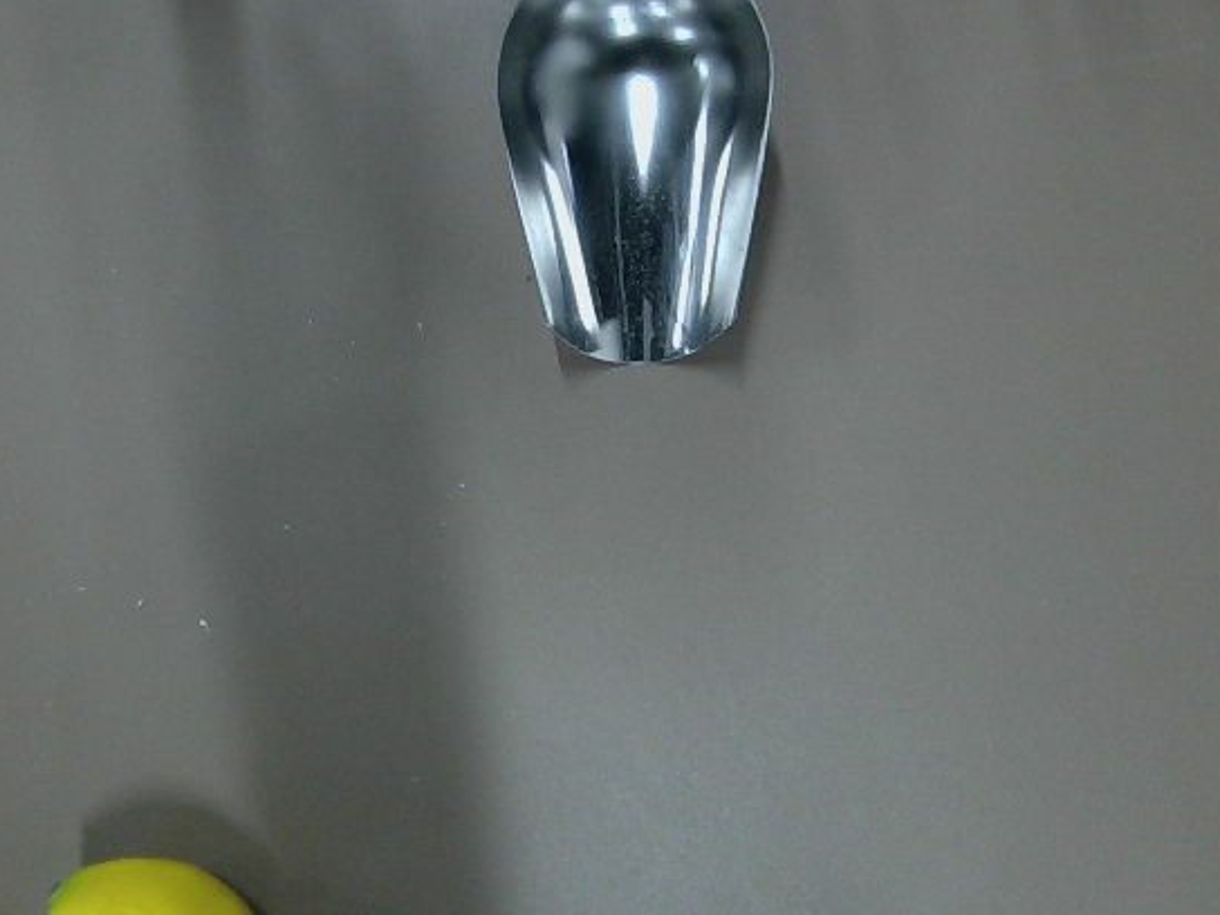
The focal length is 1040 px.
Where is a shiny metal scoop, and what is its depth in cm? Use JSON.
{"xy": [635, 72], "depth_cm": 36.4}
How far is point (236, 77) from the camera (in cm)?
41.3
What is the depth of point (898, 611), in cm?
38.3
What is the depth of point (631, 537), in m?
0.392
